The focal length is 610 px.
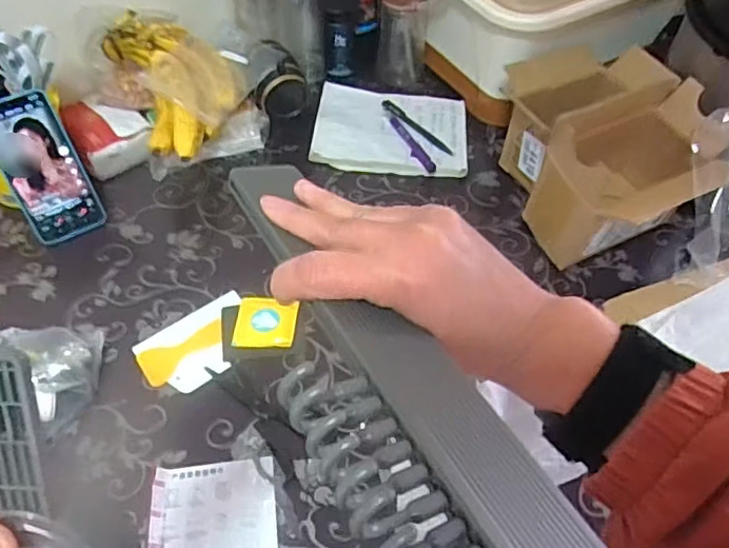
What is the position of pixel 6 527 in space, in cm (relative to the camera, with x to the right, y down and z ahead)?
(-12.6, 8.9, 21.6)

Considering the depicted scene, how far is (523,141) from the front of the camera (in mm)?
759

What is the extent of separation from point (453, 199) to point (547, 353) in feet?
1.756

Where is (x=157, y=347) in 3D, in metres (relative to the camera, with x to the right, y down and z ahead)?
(-0.221, 0.078, 0.657)

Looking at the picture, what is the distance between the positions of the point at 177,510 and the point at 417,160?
1.655 feet

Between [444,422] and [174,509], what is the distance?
1.379 ft

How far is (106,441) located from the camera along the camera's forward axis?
23.77 inches

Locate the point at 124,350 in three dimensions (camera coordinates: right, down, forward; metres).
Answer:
(-0.258, 0.082, 0.661)

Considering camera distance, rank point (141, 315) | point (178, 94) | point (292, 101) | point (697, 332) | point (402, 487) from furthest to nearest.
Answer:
point (292, 101) > point (178, 94) > point (141, 315) > point (697, 332) > point (402, 487)

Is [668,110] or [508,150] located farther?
[508,150]

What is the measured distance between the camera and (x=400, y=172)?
817 millimetres

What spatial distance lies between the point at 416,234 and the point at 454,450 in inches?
3.63

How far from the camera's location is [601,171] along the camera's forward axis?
0.619 meters

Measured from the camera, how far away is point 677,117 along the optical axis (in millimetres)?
691

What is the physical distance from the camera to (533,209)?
730 mm

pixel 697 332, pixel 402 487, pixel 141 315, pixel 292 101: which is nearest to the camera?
pixel 402 487

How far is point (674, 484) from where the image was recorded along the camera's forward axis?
231 millimetres

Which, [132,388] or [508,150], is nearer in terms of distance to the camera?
[132,388]

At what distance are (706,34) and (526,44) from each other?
0.204 metres

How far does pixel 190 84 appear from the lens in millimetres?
773

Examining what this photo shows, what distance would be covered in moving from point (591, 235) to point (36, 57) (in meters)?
0.642

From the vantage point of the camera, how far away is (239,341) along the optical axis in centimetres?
65.4

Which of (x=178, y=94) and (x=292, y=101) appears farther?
(x=292, y=101)
